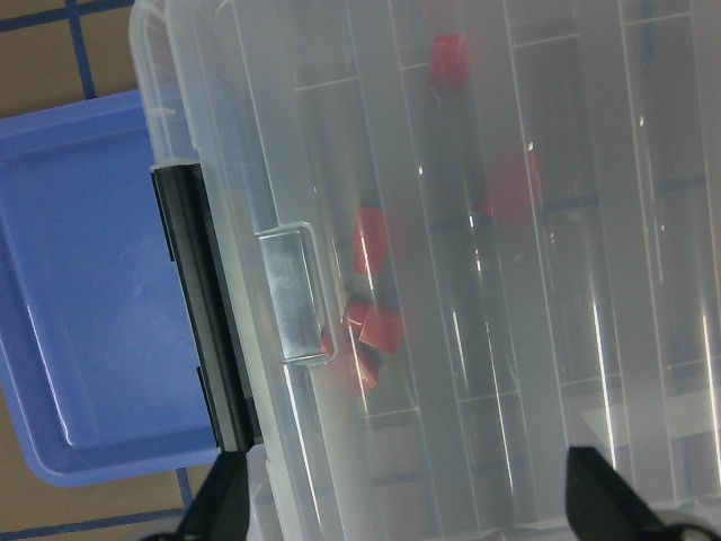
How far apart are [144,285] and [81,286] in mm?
59

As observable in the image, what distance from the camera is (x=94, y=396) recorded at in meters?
0.497

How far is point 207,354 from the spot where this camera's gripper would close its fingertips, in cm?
17.6

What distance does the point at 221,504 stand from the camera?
119 millimetres

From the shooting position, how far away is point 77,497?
1.691ft

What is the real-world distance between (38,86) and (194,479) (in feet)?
1.277

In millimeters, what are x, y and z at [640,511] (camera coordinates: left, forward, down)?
(-59, 111, 51)

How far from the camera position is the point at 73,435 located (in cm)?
50.3

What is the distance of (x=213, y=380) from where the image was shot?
1.000 feet

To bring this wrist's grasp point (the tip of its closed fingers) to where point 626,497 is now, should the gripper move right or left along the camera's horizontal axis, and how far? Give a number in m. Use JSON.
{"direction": "right", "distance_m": 0.046}

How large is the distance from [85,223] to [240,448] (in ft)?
0.942

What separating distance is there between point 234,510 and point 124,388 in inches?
16.35

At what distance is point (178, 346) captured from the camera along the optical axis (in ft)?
1.602

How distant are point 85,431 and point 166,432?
79mm

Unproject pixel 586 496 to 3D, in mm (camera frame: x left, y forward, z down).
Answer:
(-56, 132, 57)

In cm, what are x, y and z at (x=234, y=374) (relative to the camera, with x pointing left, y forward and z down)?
(7.5, 30.6, 6.0)

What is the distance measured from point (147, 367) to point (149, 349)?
0.018 metres

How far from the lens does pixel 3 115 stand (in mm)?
462

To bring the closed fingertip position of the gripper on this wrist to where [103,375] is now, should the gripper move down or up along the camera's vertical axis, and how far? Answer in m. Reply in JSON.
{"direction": "down", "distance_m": 0.040}

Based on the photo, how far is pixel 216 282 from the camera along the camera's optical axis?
302 millimetres

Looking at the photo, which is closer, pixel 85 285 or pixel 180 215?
pixel 180 215

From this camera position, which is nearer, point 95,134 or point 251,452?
point 251,452

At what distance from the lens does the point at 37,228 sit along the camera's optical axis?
475mm

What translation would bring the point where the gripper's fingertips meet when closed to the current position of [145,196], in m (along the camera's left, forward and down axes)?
(0.207, 0.308, -0.126)
